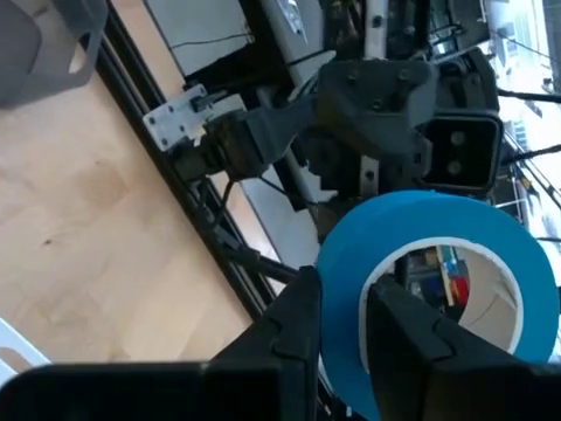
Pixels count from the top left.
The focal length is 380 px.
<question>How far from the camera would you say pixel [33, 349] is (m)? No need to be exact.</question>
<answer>Looks like 0.24 meters.</answer>
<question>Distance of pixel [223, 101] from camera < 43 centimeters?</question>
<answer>no</answer>
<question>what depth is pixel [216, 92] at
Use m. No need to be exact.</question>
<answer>0.64 meters from the camera.</answer>
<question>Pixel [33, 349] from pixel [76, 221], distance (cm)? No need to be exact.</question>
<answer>Roughly 17 centimeters.</answer>
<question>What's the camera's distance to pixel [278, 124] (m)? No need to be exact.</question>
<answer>Approximately 0.49 meters.</answer>
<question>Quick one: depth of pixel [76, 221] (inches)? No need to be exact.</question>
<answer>Pixel [76, 221] sits about 15 inches away.</answer>
